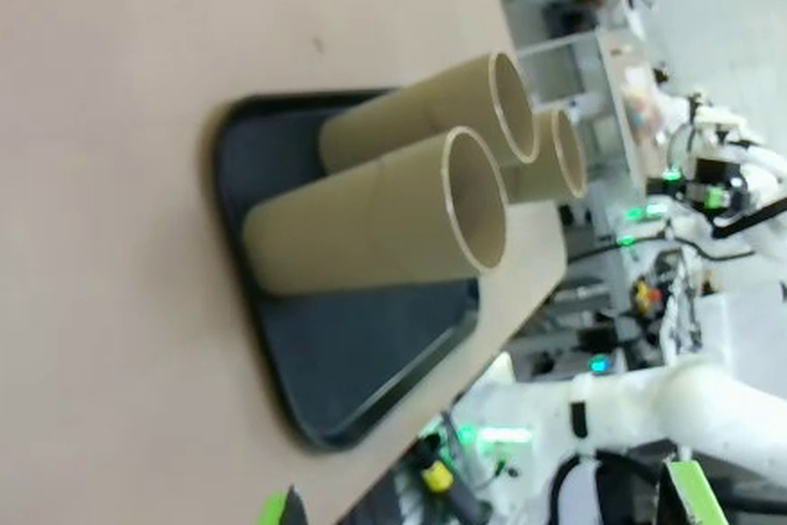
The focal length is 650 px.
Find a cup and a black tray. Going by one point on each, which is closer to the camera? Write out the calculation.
Cup: at (417, 214), depth ≈ 34.4 cm
Black tray: at (345, 353), depth ≈ 49.9 cm
Comparison: 34.4 < 49.9
Closer: cup
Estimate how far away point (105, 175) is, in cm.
33.2
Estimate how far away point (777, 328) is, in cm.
229.6
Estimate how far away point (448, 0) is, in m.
0.821
